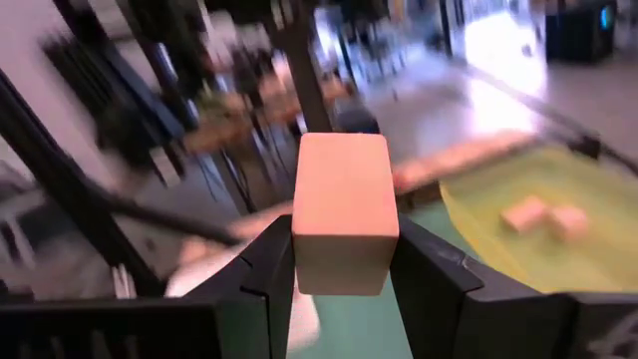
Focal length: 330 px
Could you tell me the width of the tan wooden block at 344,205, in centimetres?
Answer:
~3.1 centimetres
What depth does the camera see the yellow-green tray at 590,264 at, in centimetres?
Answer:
~37.5 centimetres
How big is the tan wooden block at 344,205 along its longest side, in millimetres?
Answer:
~57 millimetres
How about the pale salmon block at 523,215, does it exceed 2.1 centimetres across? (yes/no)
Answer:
yes
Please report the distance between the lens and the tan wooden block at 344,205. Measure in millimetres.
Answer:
~98 millimetres
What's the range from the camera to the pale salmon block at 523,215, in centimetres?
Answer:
~44.9 centimetres
